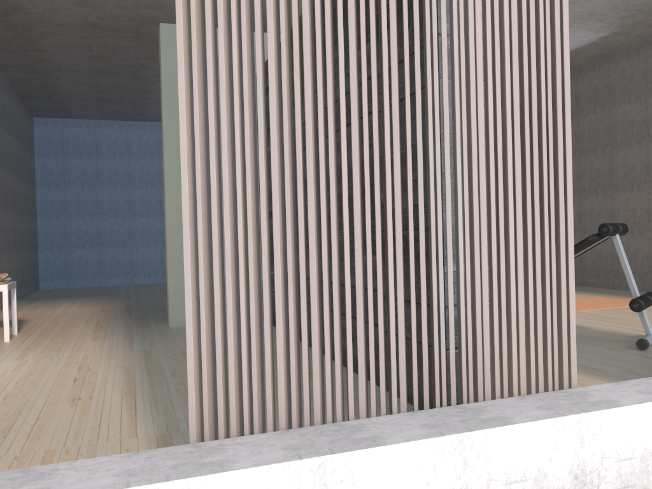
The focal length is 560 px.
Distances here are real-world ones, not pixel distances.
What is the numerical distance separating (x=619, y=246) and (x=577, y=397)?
2364 millimetres

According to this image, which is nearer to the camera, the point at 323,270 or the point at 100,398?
the point at 323,270

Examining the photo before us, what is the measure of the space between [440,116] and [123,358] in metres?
2.48

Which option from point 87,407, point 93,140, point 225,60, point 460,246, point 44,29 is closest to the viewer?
point 225,60

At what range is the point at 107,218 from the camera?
30.9ft

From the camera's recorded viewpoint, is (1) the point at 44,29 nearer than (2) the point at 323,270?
No

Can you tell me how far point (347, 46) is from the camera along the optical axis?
2902 millimetres

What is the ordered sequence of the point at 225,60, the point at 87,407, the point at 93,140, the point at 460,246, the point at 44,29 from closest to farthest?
the point at 225,60 < the point at 460,246 < the point at 87,407 < the point at 44,29 < the point at 93,140

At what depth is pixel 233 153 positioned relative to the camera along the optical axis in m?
1.34

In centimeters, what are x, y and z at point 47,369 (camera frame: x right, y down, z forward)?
(-159, 72, 323)

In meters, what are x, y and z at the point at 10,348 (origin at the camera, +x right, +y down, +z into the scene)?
(-2.19, 0.72, 3.93)

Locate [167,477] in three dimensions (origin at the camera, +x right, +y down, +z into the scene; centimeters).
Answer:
(-30, 44, 108)

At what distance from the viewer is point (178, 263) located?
15.4ft

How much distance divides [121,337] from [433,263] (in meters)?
3.40

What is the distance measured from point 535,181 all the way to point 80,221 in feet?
29.5

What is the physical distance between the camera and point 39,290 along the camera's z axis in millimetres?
8872

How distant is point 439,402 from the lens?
1483 mm

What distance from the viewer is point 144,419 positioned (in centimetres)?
227

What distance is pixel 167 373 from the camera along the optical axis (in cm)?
305

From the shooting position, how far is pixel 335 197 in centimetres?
140

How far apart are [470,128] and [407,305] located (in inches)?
39.9

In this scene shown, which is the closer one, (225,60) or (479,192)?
(225,60)

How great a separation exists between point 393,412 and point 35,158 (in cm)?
921
